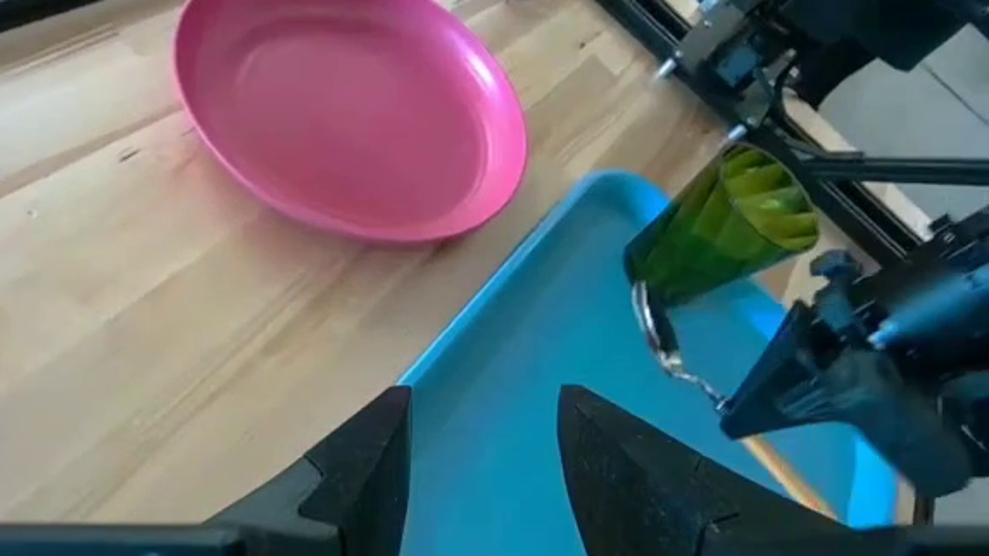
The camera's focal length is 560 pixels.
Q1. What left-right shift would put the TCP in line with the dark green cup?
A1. 184mm right.

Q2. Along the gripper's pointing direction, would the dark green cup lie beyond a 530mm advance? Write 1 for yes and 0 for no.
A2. 0

